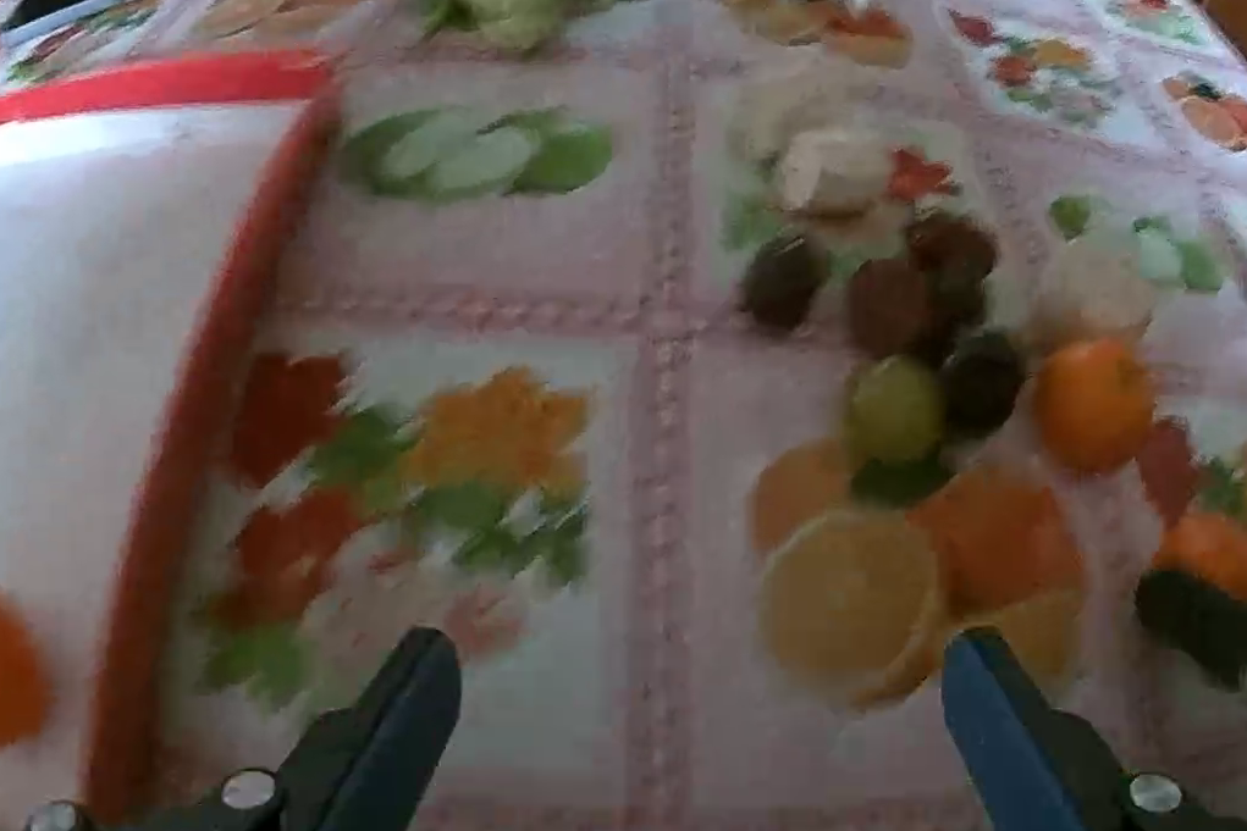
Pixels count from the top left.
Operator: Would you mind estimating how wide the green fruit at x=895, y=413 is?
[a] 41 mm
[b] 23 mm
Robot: b
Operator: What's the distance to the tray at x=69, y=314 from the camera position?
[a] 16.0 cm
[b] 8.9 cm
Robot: a
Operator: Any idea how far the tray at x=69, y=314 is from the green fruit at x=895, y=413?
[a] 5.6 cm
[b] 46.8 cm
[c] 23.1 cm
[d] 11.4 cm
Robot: c
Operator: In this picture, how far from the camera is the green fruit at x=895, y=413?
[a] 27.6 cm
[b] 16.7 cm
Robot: b
